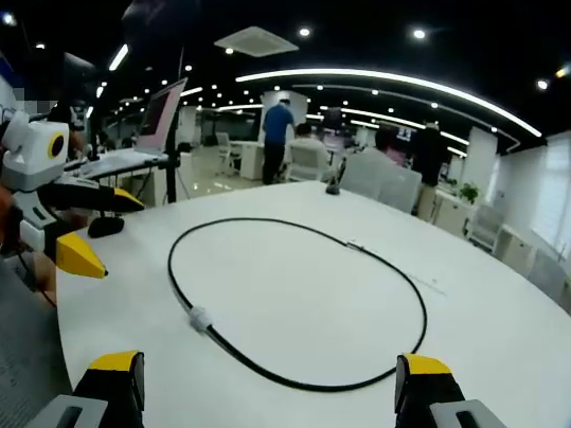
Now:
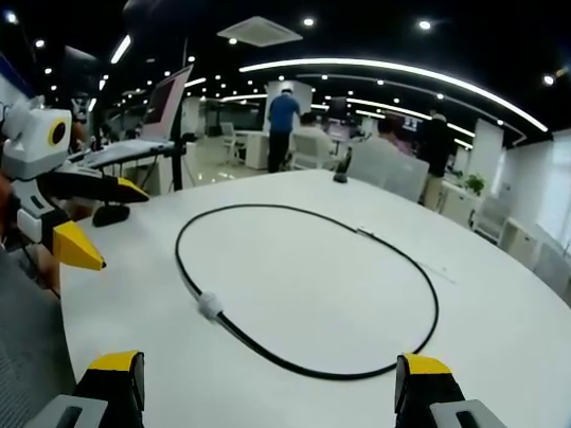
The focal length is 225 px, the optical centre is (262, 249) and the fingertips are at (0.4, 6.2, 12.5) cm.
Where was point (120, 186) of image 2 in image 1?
[116, 197]
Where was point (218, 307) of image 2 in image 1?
[208, 321]
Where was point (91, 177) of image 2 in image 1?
[88, 188]
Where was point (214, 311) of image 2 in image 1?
[204, 325]
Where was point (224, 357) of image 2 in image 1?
[214, 369]
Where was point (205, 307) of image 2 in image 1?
[195, 320]
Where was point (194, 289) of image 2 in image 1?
[185, 302]
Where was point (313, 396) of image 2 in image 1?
[303, 407]
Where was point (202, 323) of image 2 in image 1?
[193, 336]
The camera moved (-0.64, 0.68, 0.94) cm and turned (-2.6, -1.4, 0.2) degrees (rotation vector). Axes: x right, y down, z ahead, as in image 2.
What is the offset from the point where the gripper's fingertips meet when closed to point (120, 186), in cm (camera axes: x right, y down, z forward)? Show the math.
Same point in image 1: (116, 197)
Lens distortion: too large to triangulate
Depth ≈ 23.3 cm
Right of the camera ≈ -17.8 cm
Down from the camera ≈ -7.9 cm
Offset = (right, down, depth) - fingertips = (-17.8, -7.9, 23.3) - (0.4, 6.2, 12.5) = (-18.2, -14.1, 10.8) cm
Would closing now pinch that exact spot? no
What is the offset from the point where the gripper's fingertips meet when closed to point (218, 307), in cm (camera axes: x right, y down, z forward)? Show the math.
Same point in image 1: (208, 321)
Lens distortion: small
Without the rotation = (208, 321) rotated by (2.6, 1.4, -0.2) degrees = (215, 310)
Parallax in x = 215 - 218 = -3 px, too small to triangulate
Depth ≈ 25.5 cm
Right of the camera ≈ -5.1 cm
Down from the camera ≈ 6.8 cm
Offset = (right, down, depth) - fingertips = (-5.1, 6.8, 25.5) - (0.4, 6.2, 12.5) = (-5.5, 0.6, 13.0) cm
Would closing now pinch that exact spot? no
